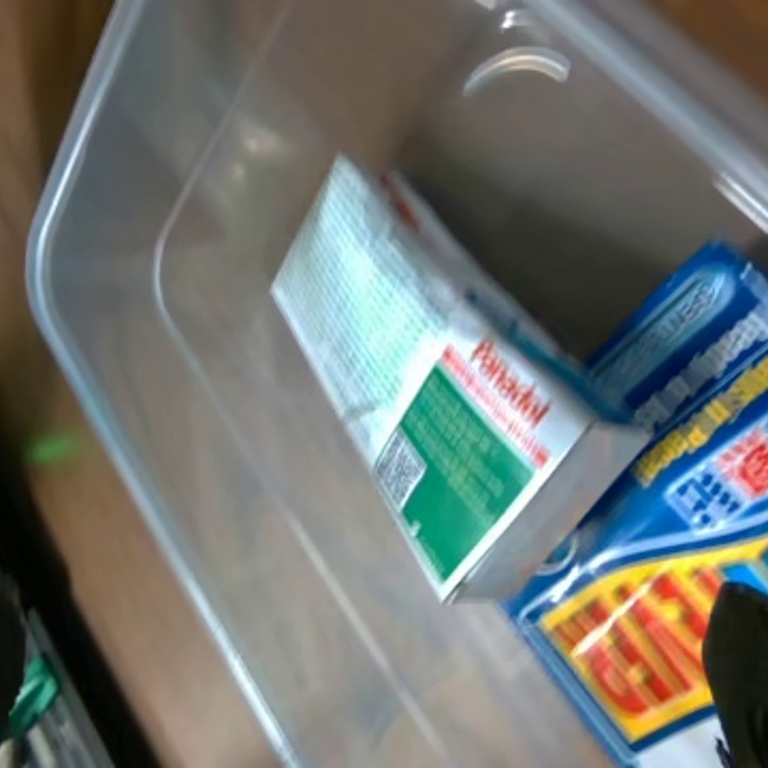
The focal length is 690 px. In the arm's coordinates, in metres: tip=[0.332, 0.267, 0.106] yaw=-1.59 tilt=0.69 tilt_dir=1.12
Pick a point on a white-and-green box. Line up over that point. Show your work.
White-and-green box: pixel (434, 406)
Going straight down, the gripper lands at: (514, 530)
Offset right in the picture ~ -0.022 m
Offset up in the picture ~ 0.021 m
Picture right, in the arm's axes = (cos(yaw), sin(yaw)) = (cos(-1.59), sin(-1.59)) = (-0.019, -1.000)
Picture up, in the arm's axes = (-sin(yaw), cos(yaw)) = (1.000, -0.019)
Move = offset right * picture right + offset up * picture up = -0.022 * (-0.019, -1.000) + 0.021 * (1.000, -0.019) = (0.021, 0.022) m
Goal = tip + move = (0.332, 0.267) + (0.021, 0.022) = (0.353, 0.289) m
Distance to move = sqrt(0.021**2 + 0.022**2) = 0.030 m
Lined up before moving (within 0.02 m)? 0.030 >= 0.02, so no
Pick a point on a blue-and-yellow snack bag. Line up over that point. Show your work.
Blue-and-yellow snack bag: pixel (754, 536)
Going straight down, the gripper lands at: (514, 530)
Offset right in the picture ~ 0.038 m
Offset up in the picture ~ -0.001 m
Picture right, in the arm's axes = (cos(yaw), sin(yaw)) = (cos(-1.59), sin(-1.59)) = (-0.019, -1.000)
Picture up, in the arm's axes = (-sin(yaw), cos(yaw)) = (1.000, -0.019)
Move = offset right * picture right + offset up * picture up = 0.038 * (-0.019, -1.000) + (-0.001) * (1.000, -0.019) = (-0.002, -0.038) m
Goal = tip + move = (0.332, 0.267) + (-0.002, -0.038) = (0.330, 0.229) m
Distance to move = sqrt((-0.002)**2 + (-0.038)**2) = 0.038 m
Lined up before moving (within 0.02 m)? 0.038 >= 0.02, so no
